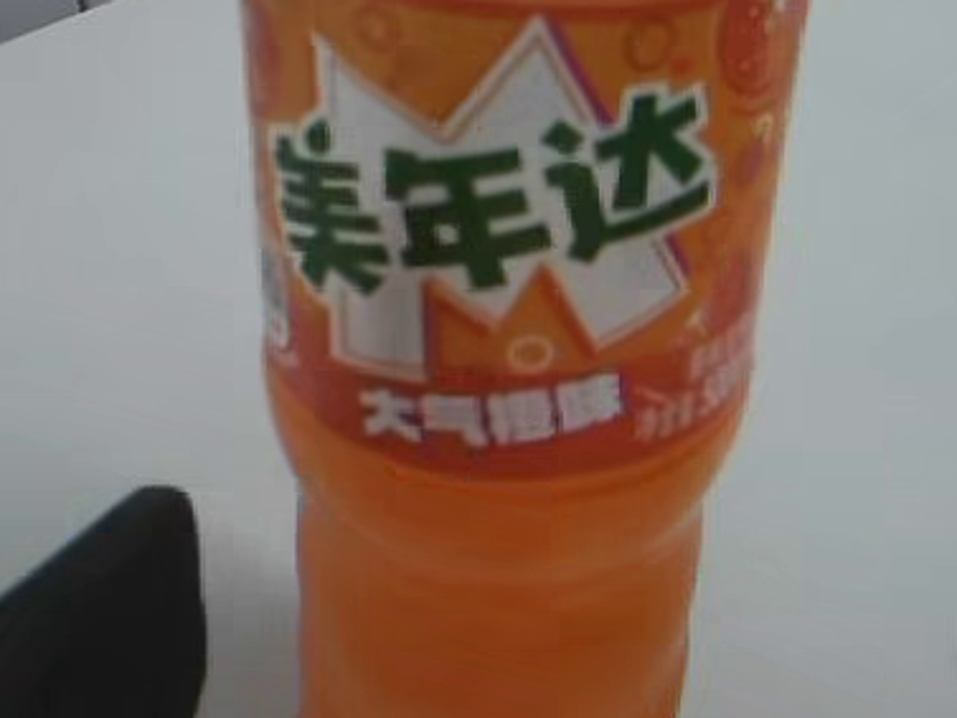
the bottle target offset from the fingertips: Left by 0.1cm, then up by 3.4cm, then forward by 1.1cm.
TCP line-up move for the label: Left by 0.7cm, then up by 3.5cm.
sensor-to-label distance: 11.7cm.
